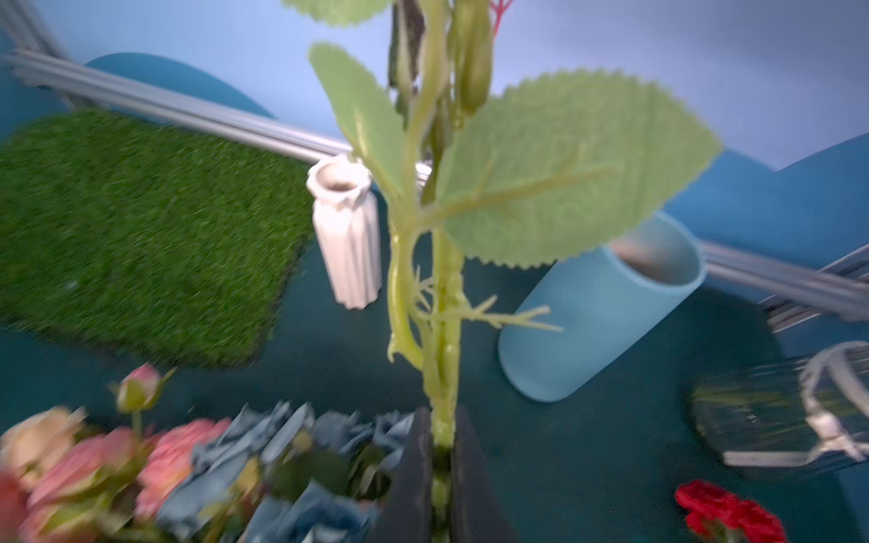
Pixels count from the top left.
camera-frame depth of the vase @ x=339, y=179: 27.6 cm
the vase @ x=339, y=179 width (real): 5.9 cm
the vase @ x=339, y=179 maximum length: 16.4 cm
